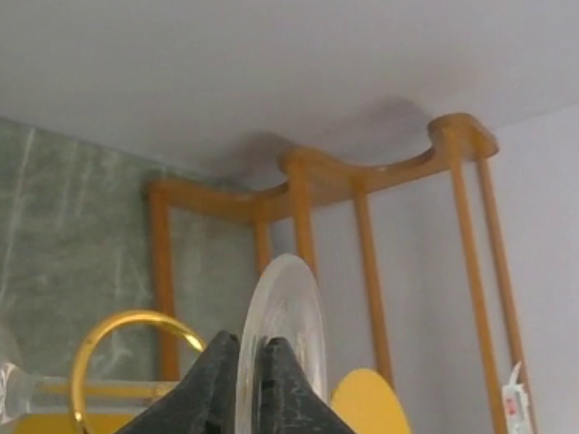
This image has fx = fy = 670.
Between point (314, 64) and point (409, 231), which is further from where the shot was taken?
point (409, 231)
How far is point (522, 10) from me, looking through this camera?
about 511 millimeters
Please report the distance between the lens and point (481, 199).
about 631 millimeters
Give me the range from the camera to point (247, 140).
about 677 millimeters
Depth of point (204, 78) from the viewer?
about 543 millimeters
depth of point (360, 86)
about 595 millimeters
